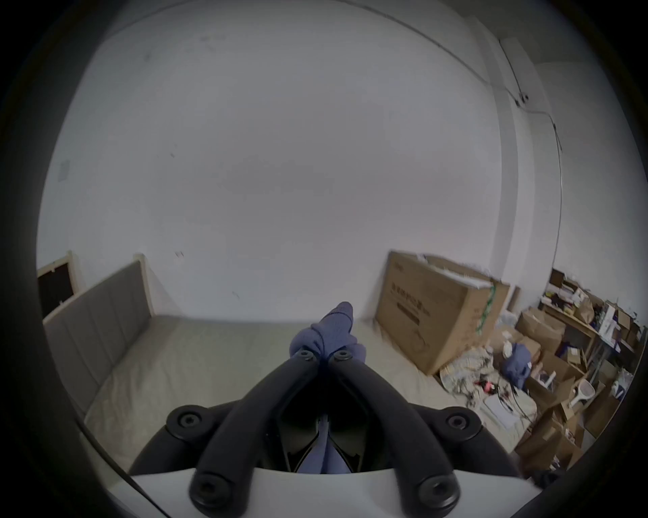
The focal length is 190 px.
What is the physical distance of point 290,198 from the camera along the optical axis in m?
0.93

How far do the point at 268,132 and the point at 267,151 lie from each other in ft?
0.35

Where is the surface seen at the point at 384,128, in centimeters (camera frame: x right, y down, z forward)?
(35.7, -78.4, 93.9)

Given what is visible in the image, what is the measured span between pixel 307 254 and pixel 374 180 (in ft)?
1.88

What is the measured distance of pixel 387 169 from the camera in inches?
39.89

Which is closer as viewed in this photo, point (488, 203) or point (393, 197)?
point (393, 197)

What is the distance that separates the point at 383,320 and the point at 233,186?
118.9 cm

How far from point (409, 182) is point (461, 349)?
1009mm

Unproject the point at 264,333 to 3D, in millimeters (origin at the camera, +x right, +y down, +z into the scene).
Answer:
(-329, 403, 958)

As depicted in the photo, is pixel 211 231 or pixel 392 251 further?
pixel 392 251

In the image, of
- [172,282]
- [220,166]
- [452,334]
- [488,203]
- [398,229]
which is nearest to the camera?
[452,334]

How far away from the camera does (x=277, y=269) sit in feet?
3.34

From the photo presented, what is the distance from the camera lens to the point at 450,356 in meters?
0.72

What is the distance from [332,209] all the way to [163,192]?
0.94m

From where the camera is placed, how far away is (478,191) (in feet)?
4.15

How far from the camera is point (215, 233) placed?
88.0cm

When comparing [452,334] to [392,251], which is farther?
[392,251]

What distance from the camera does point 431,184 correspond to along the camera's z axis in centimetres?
111.7

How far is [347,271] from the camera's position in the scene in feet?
3.72

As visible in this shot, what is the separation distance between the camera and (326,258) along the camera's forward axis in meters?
1.07

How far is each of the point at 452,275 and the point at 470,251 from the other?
1.02m

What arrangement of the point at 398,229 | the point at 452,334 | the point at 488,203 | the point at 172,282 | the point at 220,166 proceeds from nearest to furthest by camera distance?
the point at 452,334 < the point at 220,166 < the point at 172,282 < the point at 398,229 < the point at 488,203

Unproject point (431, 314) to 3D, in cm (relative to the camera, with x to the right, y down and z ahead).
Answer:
(50.6, 26.1, 79.7)
